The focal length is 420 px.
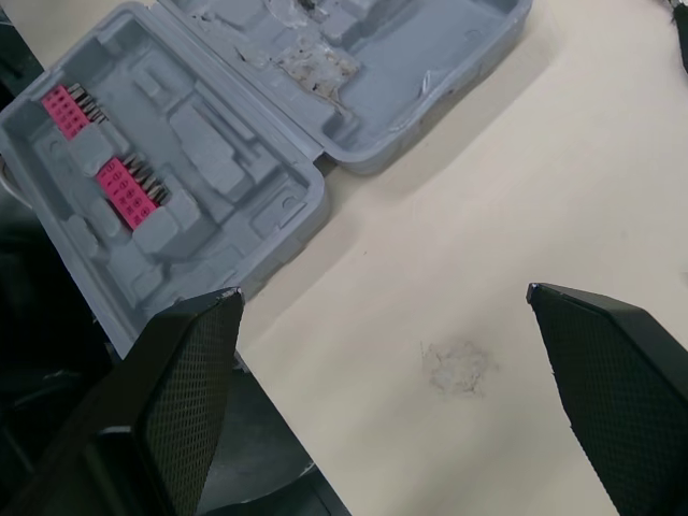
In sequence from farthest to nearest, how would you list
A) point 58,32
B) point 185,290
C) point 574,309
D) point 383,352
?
point 58,32 → point 185,290 → point 383,352 → point 574,309

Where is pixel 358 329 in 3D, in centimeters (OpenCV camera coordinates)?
(0.5, 3.0, 17.7)

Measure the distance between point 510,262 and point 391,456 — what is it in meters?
0.089

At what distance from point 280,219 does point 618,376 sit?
0.502 ft

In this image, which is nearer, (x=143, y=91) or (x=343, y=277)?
(x=343, y=277)

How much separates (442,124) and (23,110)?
24.8 centimetres

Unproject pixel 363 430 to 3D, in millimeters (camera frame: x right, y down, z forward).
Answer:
(7, 68, 165)

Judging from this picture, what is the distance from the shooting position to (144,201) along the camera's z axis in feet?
0.686

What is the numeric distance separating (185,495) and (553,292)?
7.8 centimetres

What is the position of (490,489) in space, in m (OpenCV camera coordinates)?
(0.051, 0.082, 0.148)

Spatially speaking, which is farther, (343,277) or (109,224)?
(109,224)

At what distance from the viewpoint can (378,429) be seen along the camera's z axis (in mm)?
164

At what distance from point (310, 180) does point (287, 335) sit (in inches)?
2.70

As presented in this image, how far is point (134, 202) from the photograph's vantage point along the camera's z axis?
0.210 metres

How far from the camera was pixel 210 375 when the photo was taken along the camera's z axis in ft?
0.260

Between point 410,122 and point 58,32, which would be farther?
point 58,32

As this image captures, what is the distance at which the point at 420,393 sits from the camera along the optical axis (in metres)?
0.164

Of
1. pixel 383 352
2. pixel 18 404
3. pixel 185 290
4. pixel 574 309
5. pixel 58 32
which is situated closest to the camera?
pixel 574 309

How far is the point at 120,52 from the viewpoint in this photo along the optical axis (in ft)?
0.855

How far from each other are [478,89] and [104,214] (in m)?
0.195

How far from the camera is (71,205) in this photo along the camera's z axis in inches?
9.01

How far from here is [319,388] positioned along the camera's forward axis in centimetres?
17.4

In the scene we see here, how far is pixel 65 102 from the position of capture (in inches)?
9.75
